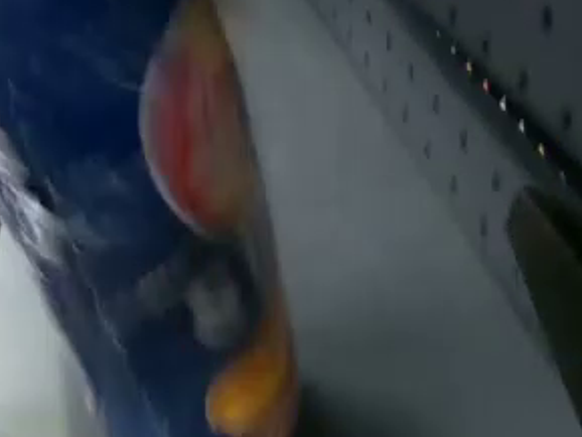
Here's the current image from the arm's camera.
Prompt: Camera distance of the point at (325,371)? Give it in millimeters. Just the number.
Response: 259

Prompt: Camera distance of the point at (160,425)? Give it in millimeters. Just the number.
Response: 158

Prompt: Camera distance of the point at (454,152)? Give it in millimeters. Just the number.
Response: 288

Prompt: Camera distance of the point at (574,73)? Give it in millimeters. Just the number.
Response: 232

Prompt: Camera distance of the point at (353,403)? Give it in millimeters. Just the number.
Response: 249

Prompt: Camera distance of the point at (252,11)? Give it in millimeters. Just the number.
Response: 435

